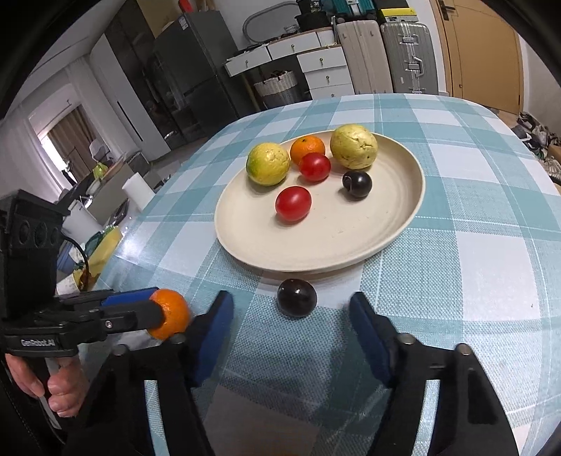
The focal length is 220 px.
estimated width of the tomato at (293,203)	31 millimeters.
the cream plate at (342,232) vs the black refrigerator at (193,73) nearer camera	The cream plate.
